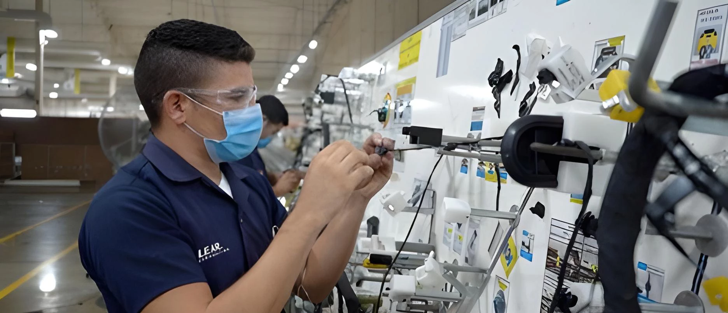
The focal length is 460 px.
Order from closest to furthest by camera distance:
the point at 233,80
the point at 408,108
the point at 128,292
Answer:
the point at 128,292 → the point at 233,80 → the point at 408,108

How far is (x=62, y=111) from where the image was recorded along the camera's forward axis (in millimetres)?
8234

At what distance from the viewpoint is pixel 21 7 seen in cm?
567

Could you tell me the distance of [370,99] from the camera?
121 inches

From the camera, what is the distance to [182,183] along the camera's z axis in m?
0.93

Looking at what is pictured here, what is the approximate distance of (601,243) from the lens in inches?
19.1

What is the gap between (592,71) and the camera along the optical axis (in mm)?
932

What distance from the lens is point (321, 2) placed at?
5598mm

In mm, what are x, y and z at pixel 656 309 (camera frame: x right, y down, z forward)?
(404, 211, 634)

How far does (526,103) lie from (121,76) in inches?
276

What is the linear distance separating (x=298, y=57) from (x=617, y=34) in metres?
5.36

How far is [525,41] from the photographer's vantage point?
3.77ft

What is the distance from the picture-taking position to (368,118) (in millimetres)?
3045

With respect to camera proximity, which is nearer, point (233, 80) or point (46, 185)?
point (233, 80)

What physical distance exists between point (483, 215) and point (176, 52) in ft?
2.63

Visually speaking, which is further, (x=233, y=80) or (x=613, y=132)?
(x=233, y=80)

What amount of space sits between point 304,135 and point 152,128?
6.66 feet

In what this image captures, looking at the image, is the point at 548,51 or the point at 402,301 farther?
the point at 402,301

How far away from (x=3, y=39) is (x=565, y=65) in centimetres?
768

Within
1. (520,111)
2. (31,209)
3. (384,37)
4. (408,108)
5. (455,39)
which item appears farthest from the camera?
(31,209)

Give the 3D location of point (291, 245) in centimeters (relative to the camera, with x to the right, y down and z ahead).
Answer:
(-13, 16, 82)

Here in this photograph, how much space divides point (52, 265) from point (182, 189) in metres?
5.07

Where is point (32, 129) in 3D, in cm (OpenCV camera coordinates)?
(-541, -44, 751)
